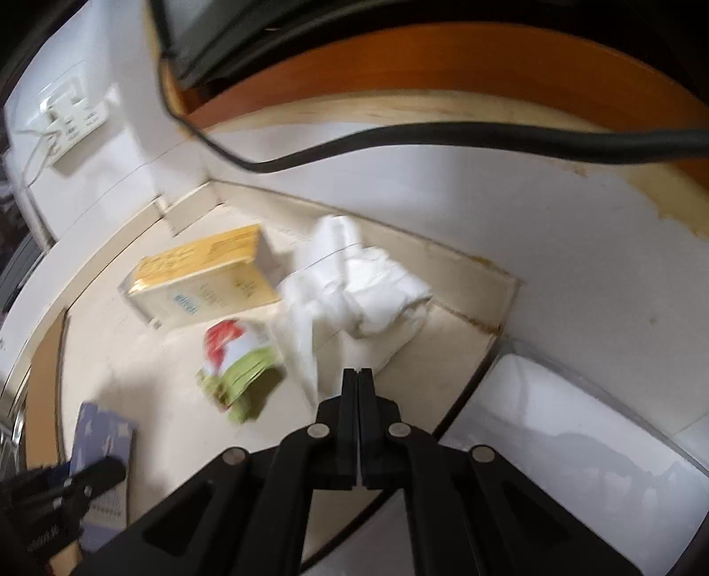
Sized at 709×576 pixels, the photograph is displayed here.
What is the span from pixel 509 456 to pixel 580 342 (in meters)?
0.07

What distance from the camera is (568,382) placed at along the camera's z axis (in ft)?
0.37

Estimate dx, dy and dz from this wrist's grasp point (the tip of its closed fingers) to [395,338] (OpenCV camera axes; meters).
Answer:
(0.019, -0.019, 0.006)

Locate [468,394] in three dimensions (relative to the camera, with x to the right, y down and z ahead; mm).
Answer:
(59, 47, 128)

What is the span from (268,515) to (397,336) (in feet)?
0.35

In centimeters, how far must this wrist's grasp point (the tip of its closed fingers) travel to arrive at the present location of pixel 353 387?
3.0

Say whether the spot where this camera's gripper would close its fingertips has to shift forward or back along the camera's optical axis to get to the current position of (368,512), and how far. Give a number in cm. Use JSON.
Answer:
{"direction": "back", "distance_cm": 3.2}

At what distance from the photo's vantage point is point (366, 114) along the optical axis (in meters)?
0.10

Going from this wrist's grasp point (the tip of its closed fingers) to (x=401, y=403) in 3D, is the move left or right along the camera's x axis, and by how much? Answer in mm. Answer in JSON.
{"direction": "right", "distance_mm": 22}

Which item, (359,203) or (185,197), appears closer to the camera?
(359,203)

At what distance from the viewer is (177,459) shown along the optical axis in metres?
0.12

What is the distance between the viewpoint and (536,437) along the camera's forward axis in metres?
0.10

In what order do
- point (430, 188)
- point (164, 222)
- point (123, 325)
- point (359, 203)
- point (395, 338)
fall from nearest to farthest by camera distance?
point (430, 188) < point (395, 338) < point (359, 203) < point (123, 325) < point (164, 222)

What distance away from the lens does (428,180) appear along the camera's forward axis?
11.2 centimetres

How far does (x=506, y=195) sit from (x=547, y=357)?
93mm

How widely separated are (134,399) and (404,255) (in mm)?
231

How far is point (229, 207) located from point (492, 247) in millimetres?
343

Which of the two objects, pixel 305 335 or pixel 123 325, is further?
pixel 123 325

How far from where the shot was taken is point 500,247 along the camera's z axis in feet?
0.35

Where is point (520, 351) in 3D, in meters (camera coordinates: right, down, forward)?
(0.093, 0.027, 0.133)

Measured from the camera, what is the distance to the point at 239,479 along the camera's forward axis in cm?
5.3

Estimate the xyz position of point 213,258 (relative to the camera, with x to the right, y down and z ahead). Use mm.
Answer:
(-92, -30, 156)

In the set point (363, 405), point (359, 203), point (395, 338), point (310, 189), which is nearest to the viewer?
point (363, 405)

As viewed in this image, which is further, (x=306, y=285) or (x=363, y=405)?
(x=306, y=285)

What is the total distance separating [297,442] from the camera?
0.229 ft

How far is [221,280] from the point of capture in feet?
0.53

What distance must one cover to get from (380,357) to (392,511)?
3.00 inches
